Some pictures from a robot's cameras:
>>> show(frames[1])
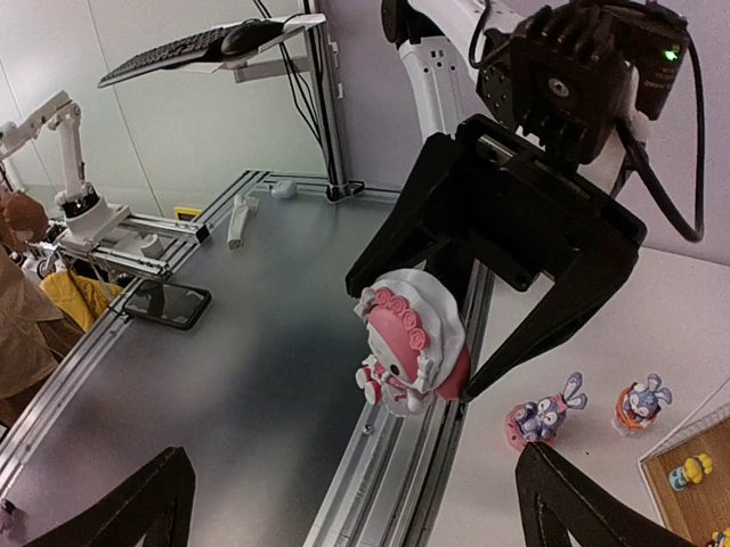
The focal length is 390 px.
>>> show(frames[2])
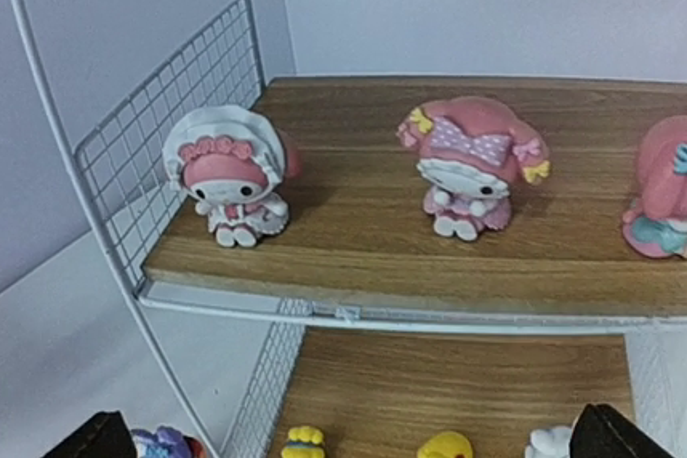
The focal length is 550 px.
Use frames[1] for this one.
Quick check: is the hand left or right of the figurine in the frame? left
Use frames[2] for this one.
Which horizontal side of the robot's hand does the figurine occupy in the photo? right
